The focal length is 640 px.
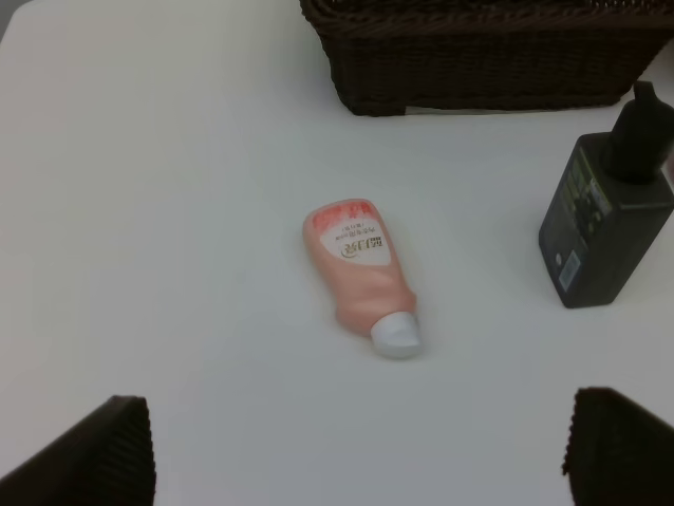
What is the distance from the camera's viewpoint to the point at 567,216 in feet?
1.30

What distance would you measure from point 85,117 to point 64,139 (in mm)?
27

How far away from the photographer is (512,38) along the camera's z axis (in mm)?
460

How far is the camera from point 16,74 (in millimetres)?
547

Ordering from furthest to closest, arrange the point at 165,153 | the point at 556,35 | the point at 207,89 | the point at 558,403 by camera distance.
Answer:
the point at 207,89
the point at 165,153
the point at 556,35
the point at 558,403

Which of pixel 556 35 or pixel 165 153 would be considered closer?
pixel 556 35

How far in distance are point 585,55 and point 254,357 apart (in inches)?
12.88

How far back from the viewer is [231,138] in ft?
1.67

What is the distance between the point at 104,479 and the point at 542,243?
388 millimetres

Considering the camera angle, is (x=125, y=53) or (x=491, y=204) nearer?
(x=491, y=204)

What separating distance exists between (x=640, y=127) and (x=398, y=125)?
0.745 feet

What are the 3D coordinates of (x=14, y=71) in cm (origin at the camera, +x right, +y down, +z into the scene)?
(-27.3, -15.3, 55.0)

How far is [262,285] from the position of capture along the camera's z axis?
42.8 centimetres

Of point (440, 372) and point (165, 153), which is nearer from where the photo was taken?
point (440, 372)

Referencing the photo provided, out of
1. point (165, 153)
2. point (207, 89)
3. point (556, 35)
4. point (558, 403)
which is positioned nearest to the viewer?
point (558, 403)

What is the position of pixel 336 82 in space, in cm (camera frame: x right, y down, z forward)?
(0.0, -13.6, 51.7)

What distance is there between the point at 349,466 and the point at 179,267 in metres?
0.18

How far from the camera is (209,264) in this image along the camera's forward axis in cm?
43.8

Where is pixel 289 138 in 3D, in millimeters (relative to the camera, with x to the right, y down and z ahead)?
(-37, -91, 511)

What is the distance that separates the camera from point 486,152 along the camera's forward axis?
507 mm

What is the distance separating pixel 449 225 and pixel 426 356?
10.9 centimetres

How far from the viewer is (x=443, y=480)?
0.35 meters

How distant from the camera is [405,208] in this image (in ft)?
1.54
